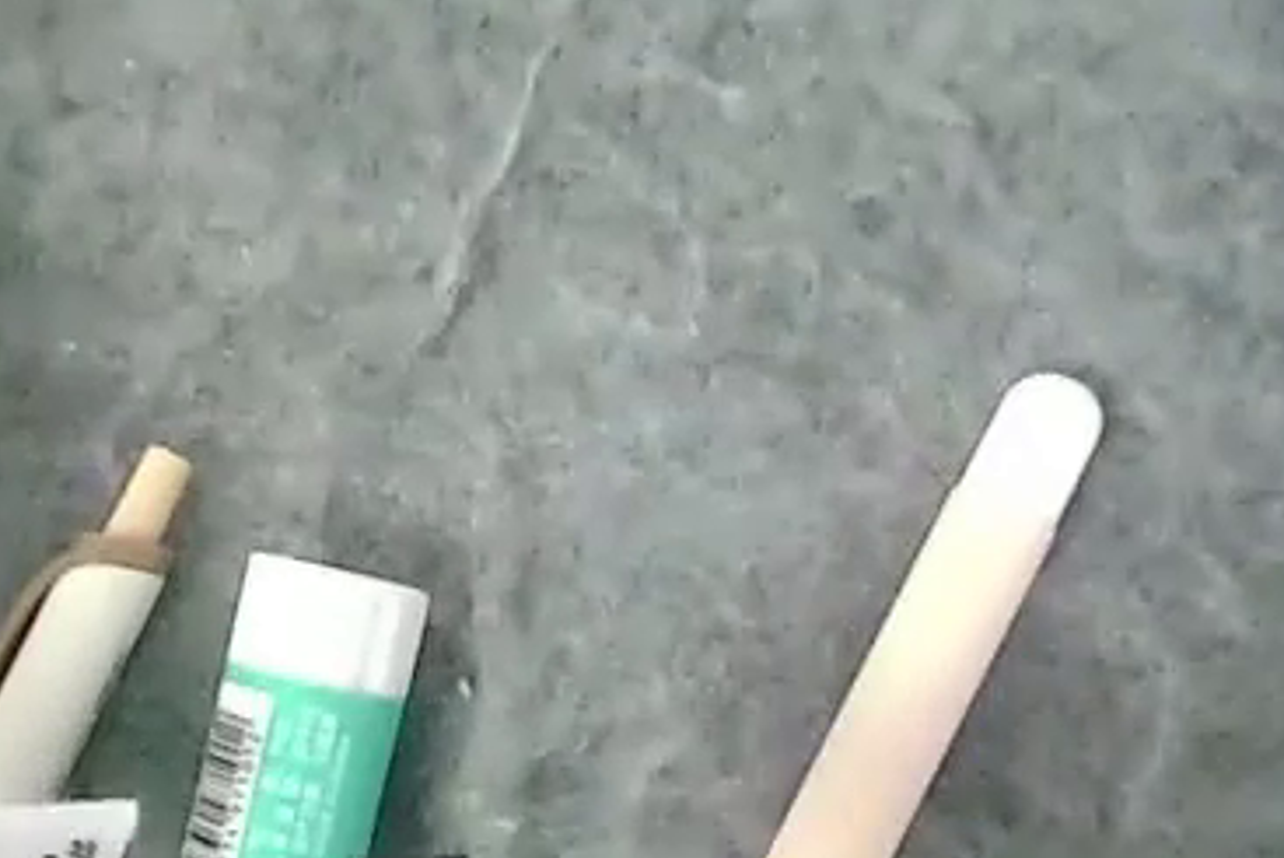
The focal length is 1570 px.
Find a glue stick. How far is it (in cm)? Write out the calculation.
Position in the image: (320, 660)
Edges: (208, 746), (382, 786)
Size in the image = √((382 - 208)² + (786 - 746)²) = 179 px
True size ≈ 1.9 cm
Depth = focal length · true size / size in the image = 1570 · 1.9 / 179 = 16.7 cm
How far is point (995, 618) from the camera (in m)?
0.178
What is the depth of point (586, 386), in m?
0.182
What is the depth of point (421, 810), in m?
0.182
